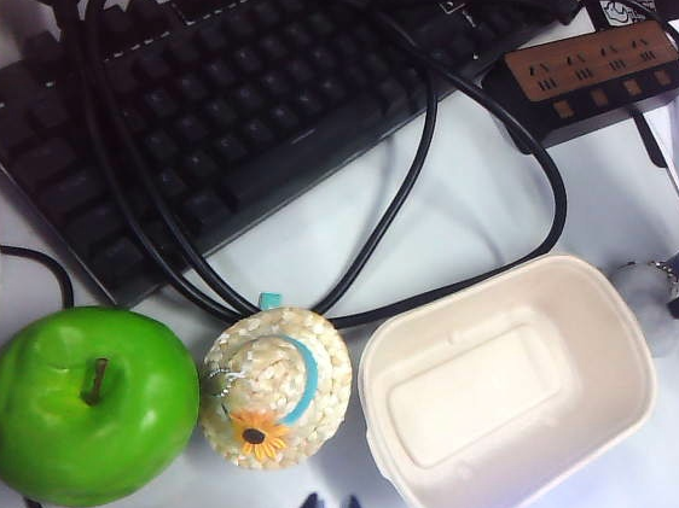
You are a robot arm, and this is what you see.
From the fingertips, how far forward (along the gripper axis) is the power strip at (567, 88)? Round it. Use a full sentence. The approach-axis offset between the TCP and the power strip at (567, 88) is 0.38 m.
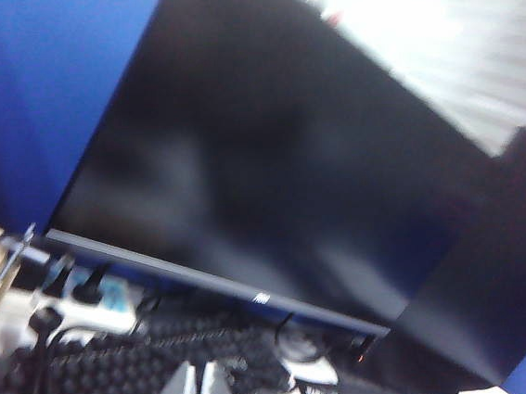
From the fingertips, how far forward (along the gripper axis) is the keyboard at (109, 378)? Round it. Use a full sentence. The approach-axis offset between the TCP and the keyboard at (109, 378) is 0.25 m.
